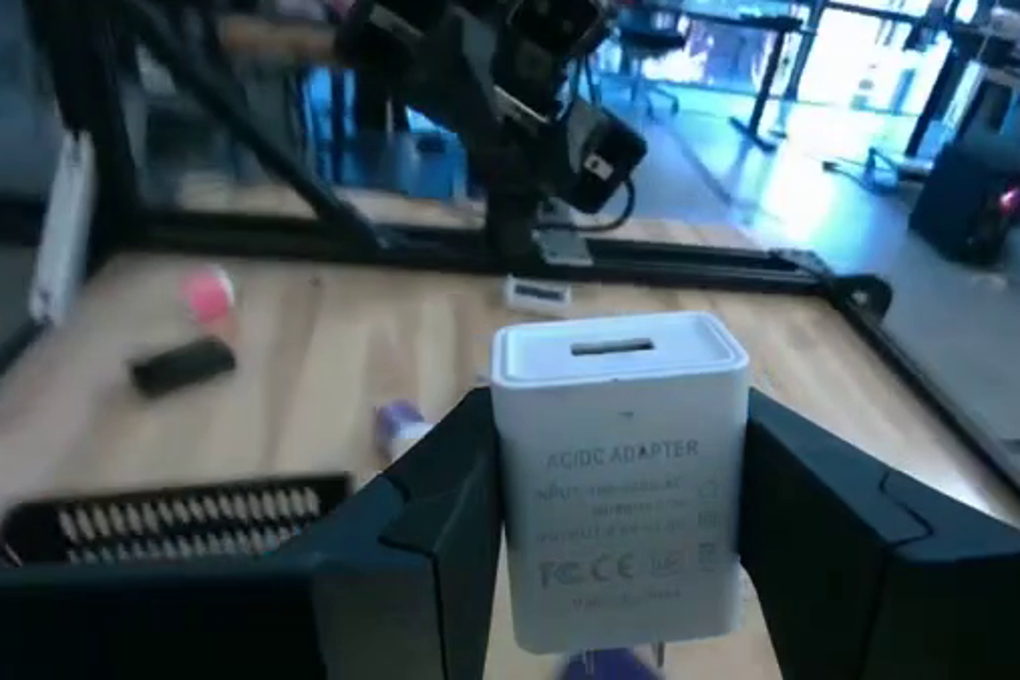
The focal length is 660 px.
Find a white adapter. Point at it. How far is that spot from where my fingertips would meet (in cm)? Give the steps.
Where the fingertips would meet: pixel (629, 426), depth ≈ 10.9 cm
White adapter: pixel (620, 389), depth ≈ 8.5 cm
Forward = object depth - fingertip depth = 8.5 - 10.9 = -2.4 cm
Right of the fingertips ≈ -0.3 cm
Down from the fingertips ≈ -0.9 cm
Distance = sqrt(forward^2 + right^2 + down^2) = sqrt((-2.4)^2 + (-0.3)^2 + (-0.9)^2) = 2.6 cm
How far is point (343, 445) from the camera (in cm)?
43.8
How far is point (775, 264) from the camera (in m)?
0.77
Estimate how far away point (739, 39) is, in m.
4.62
